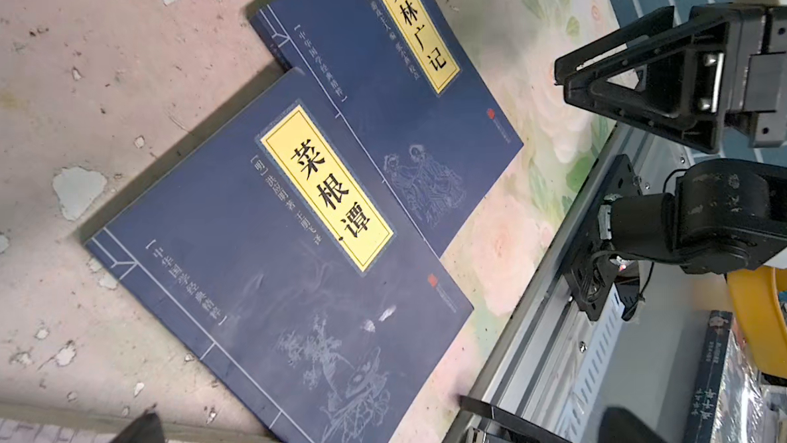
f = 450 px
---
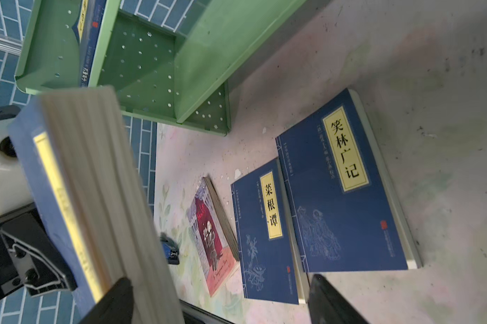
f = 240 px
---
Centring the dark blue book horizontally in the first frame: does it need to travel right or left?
right

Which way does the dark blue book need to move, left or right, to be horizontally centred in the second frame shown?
left

